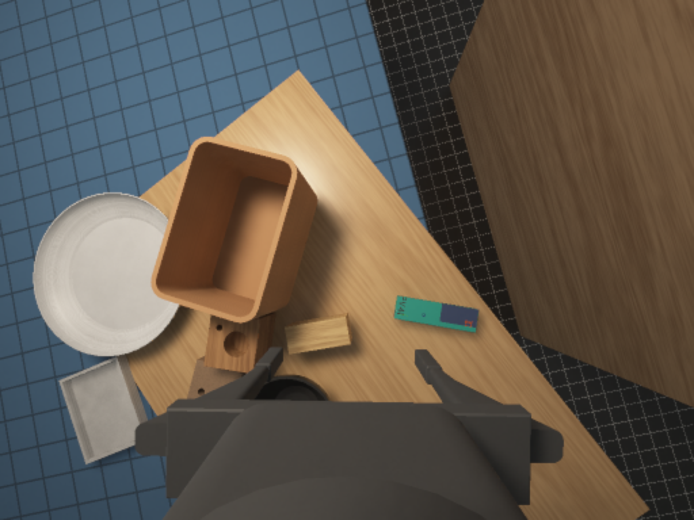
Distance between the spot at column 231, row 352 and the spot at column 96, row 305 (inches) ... 8.7 inches
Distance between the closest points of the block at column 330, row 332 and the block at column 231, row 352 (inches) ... 0.9 inches
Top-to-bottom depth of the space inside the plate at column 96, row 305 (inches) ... 0.9 inches
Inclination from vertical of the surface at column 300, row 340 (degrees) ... 90°
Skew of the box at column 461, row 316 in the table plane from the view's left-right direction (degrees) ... 9°
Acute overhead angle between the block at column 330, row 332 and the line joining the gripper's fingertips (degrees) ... 11°
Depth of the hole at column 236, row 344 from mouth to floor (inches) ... 0.9 inches
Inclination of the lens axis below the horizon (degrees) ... 85°
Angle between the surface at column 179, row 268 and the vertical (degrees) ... 0°
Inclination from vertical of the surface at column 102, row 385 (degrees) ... 90°
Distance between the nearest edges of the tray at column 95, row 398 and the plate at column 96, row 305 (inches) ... 0.4 inches
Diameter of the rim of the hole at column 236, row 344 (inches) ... 1.1 inches
